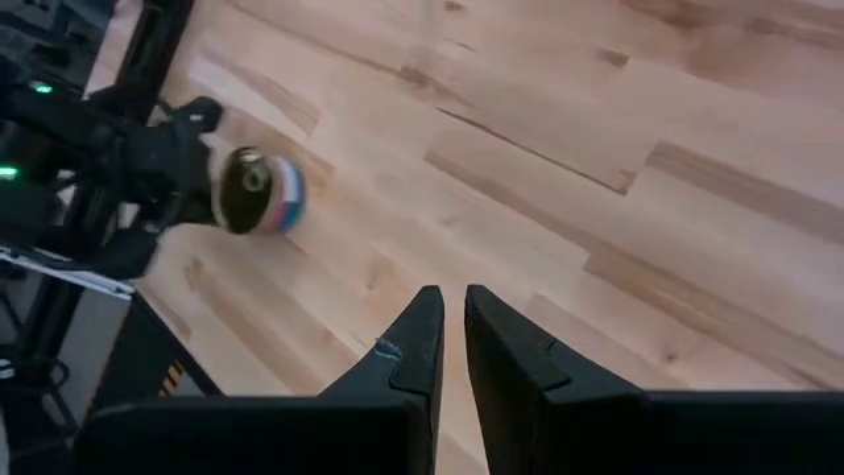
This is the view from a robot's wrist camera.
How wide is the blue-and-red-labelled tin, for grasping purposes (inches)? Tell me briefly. From the image, the width of the blue-and-red-labelled tin is estimated at 3.3 inches.
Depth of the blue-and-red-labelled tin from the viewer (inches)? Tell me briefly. The distance from the camera to the blue-and-red-labelled tin is 16.0 inches.
